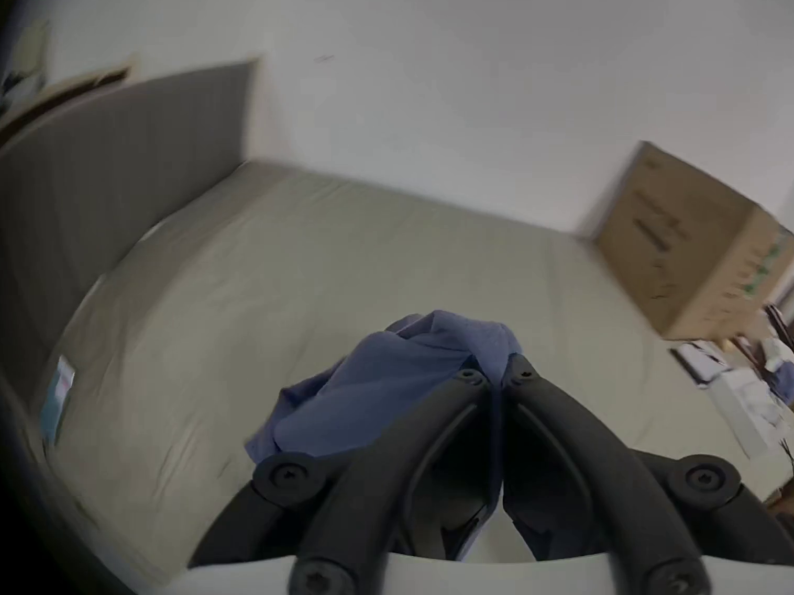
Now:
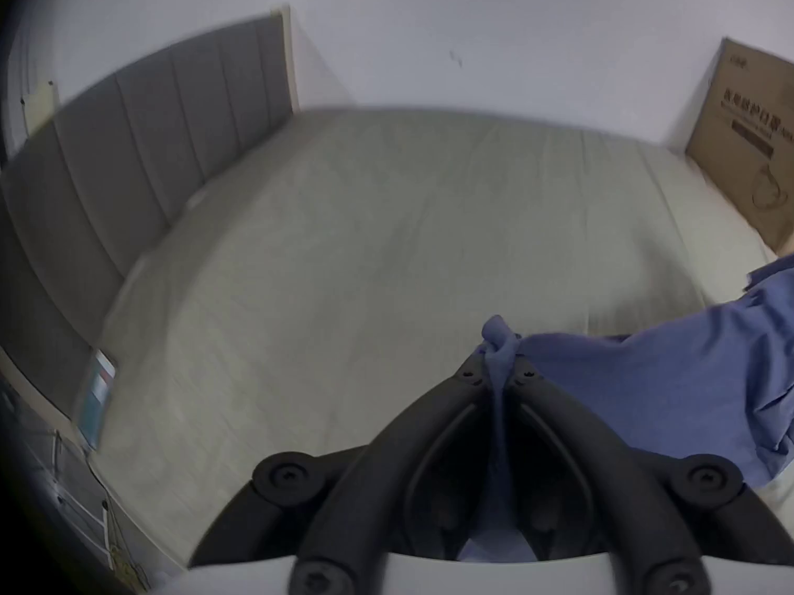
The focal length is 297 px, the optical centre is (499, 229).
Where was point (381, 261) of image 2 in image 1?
[304, 326]
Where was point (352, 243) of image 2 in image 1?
[283, 306]
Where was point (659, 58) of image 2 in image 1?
[576, 158]
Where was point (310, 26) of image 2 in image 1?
[274, 82]
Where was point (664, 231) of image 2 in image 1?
[546, 320]
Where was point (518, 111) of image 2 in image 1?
[442, 195]
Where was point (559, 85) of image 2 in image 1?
[481, 176]
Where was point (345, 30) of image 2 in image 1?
[304, 94]
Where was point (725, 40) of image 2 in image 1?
[644, 144]
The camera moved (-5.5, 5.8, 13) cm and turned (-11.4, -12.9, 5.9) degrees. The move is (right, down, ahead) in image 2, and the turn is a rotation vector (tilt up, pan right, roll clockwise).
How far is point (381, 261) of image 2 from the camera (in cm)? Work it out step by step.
Match in image 1: (304, 326)
Lens distortion: too large to triangulate
Depth by eye ≈ 40.3 cm
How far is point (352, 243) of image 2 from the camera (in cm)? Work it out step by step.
Match in image 1: (283, 306)
Lens distortion: too large to triangulate
Depth by eye ≈ 42.3 cm
